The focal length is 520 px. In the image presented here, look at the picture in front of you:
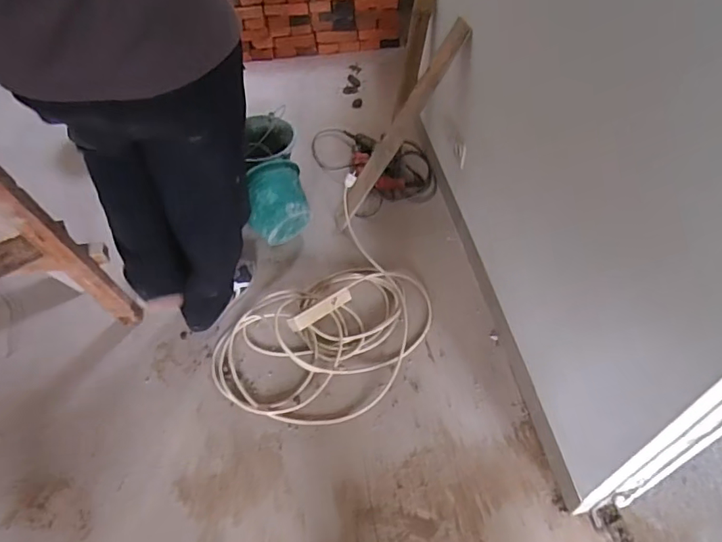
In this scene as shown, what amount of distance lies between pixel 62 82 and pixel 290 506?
0.963 meters

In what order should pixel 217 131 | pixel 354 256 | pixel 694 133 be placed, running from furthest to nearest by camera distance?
pixel 354 256 > pixel 217 131 > pixel 694 133

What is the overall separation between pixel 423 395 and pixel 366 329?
9.73 inches

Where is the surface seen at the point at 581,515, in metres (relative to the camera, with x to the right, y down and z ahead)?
(0.496, 0.550, 1.168)

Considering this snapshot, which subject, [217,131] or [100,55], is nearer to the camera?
[100,55]

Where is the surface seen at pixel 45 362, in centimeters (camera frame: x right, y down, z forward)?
(-86.1, 24.9, 143.4)

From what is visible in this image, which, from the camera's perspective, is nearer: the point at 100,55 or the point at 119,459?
the point at 100,55

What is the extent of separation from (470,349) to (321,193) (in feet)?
2.974

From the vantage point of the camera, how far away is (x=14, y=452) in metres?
1.266

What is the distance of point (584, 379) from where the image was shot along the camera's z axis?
3.464ft

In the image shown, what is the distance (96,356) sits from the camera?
4.703 feet

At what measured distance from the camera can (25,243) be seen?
110.1cm

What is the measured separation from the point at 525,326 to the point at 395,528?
1.793ft

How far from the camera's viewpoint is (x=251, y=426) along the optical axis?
51.62 inches

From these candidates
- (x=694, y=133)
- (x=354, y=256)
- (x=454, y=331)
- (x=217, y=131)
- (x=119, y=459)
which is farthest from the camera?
(x=354, y=256)

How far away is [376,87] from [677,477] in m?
1.736

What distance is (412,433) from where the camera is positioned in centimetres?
129.8

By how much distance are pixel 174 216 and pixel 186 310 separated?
13.29 inches

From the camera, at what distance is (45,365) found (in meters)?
1.423

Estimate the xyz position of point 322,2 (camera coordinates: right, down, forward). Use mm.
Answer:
(-155, -1097, 2138)

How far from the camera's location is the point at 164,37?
0.801m

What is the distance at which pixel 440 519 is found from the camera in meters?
1.174
